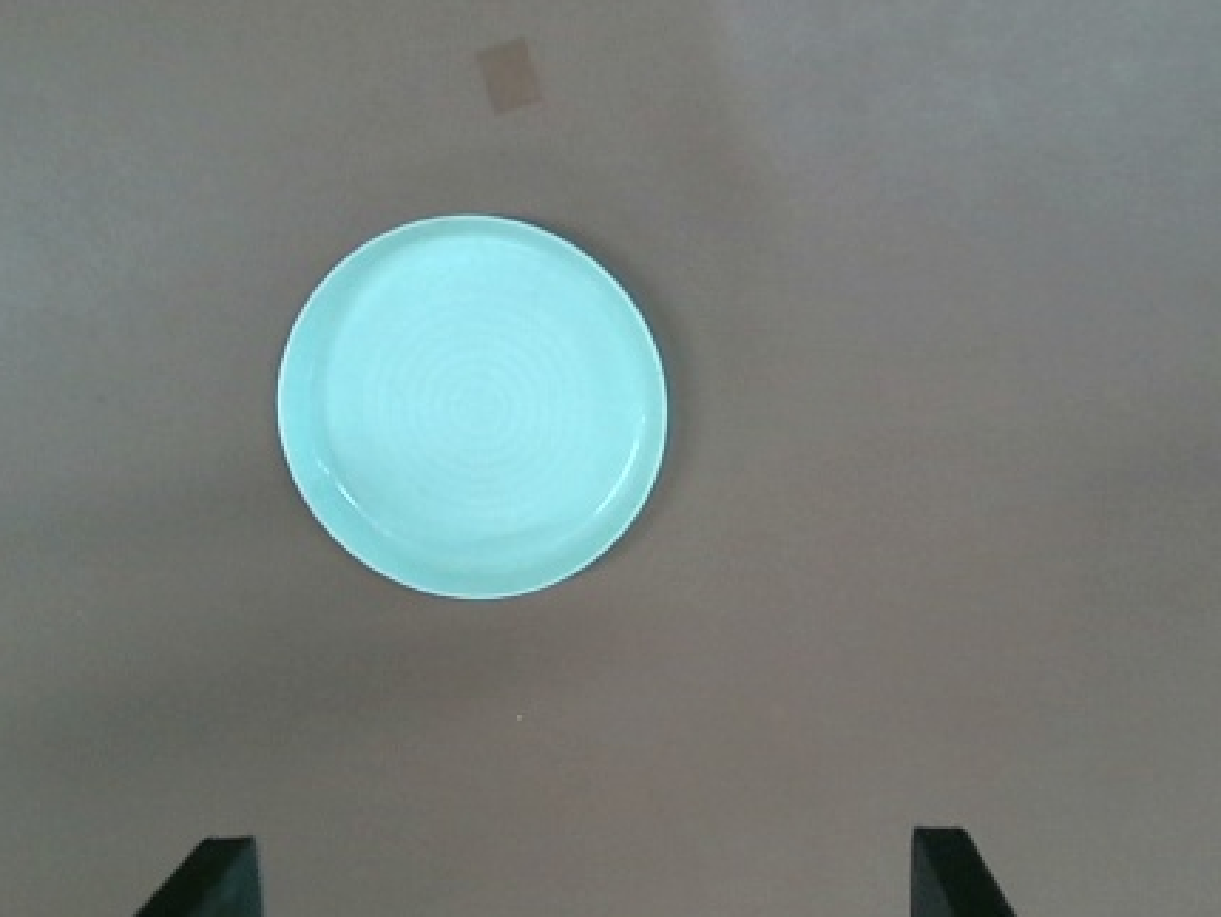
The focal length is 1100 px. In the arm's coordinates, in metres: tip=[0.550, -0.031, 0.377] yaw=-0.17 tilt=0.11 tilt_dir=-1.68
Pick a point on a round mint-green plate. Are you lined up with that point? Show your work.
Round mint-green plate: pixel (472, 407)
Spot straight below the gripper: (635, 416)
Gap right in the picture ≈ -0.079 m
Gap up in the picture ≈ 0.006 m
Picture right, in the arm's axes = (cos(yaw), sin(yaw)) = (cos(-0.17), sin(-0.17)) = (0.986, -0.169)
Picture up, in the arm's axes = (-sin(yaw), cos(yaw)) = (0.169, 0.986)
Move = gap right * picture right + gap up * picture up = -0.079 * (0.986, -0.169) + 0.006 * (0.169, 0.986) = (-0.077, 0.019) m
New position = tip + move = (0.550, -0.031) + (-0.077, 0.019) = (0.473, -0.012) m
Length of the move = sqrt((-0.077)^2 + 0.019^2) = 0.079 m
Lined up (within 0.02 m)? 0.079 >= 0.02, so no
